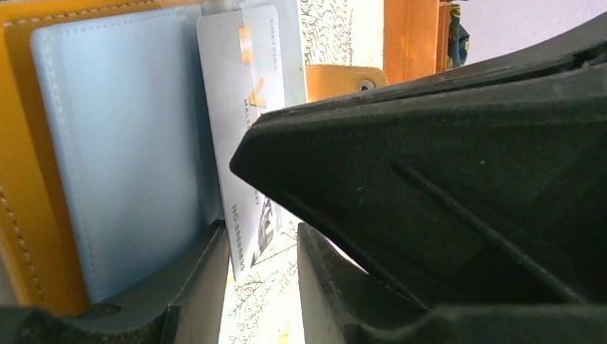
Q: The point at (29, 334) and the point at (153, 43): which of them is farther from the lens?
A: the point at (153, 43)
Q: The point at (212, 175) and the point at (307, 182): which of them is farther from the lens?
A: the point at (212, 175)
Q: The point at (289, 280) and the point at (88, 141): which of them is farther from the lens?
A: the point at (289, 280)
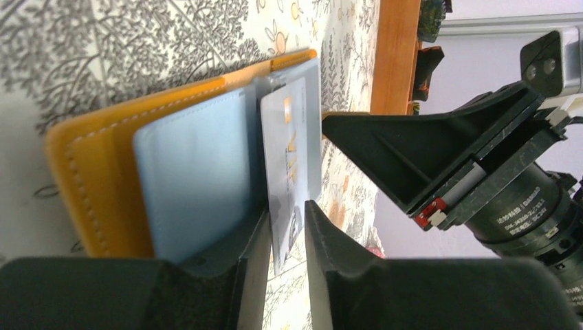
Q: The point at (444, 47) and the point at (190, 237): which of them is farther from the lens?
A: the point at (444, 47)
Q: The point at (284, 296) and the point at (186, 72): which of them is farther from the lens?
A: the point at (284, 296)
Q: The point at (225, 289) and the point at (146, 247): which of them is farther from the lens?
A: the point at (146, 247)
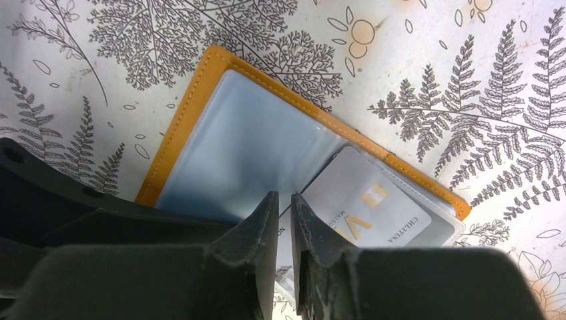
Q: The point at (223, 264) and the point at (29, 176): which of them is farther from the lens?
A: the point at (29, 176)
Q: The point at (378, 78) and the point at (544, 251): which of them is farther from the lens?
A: the point at (544, 251)
